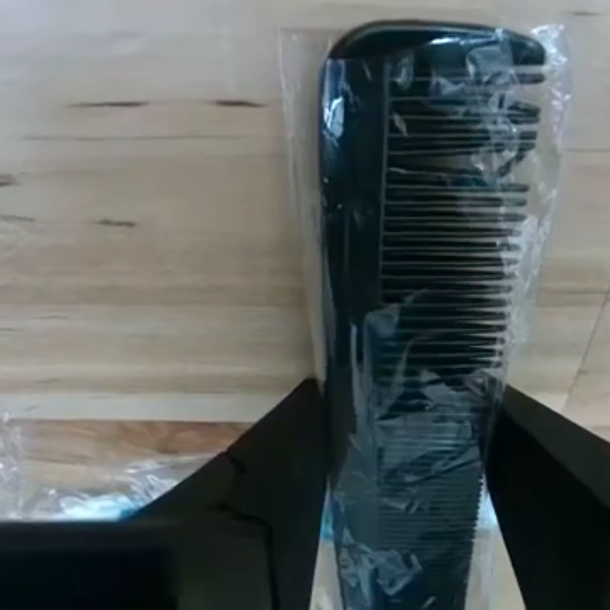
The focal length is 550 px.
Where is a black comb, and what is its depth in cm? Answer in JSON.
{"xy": [427, 124], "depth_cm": 6.9}
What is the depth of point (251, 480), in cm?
6.4
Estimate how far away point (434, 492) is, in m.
0.095
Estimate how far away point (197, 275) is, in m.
0.089
